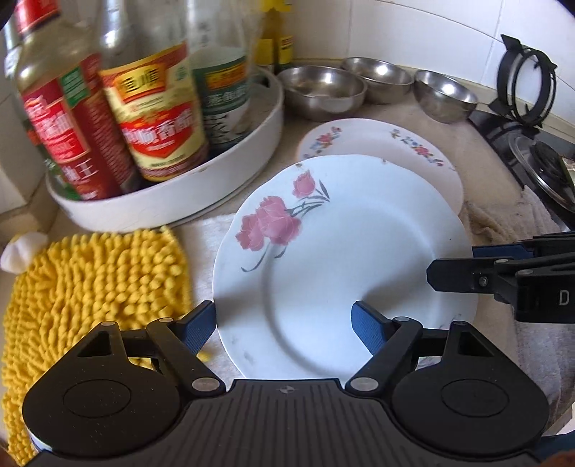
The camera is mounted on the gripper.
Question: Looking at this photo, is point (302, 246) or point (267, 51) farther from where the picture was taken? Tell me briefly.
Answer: Looks like point (267, 51).

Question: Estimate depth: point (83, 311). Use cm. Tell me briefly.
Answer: Depth: 17.2 cm.

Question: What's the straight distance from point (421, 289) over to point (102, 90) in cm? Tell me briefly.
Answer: I'd say 25.5 cm.

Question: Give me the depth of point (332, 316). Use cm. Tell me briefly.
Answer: The camera is 15.9 cm from point (332, 316).

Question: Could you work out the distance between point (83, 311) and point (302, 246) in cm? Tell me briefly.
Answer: My estimate is 18.9 cm.

